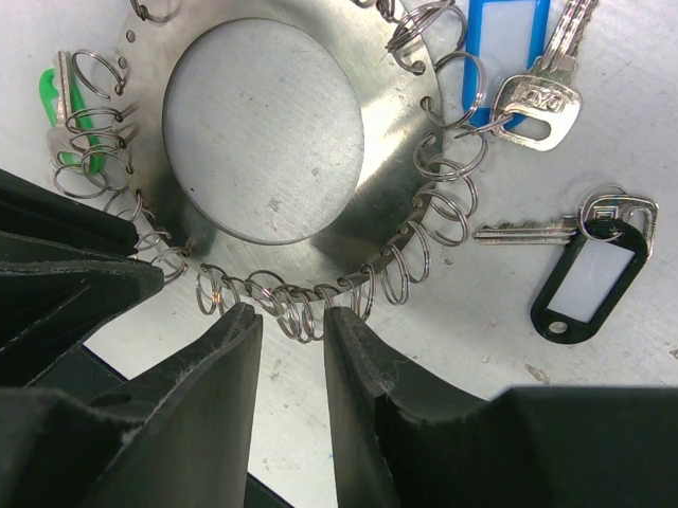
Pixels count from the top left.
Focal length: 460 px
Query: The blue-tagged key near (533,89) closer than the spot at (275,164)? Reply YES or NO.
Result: YES.
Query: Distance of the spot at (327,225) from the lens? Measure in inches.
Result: 7.2 in.
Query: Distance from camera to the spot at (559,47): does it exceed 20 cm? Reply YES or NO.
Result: NO.
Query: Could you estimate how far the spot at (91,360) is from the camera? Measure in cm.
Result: 26.5 cm.
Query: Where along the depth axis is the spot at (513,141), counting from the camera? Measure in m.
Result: 0.153 m.
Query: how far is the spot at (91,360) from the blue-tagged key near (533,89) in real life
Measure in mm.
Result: 267 mm.
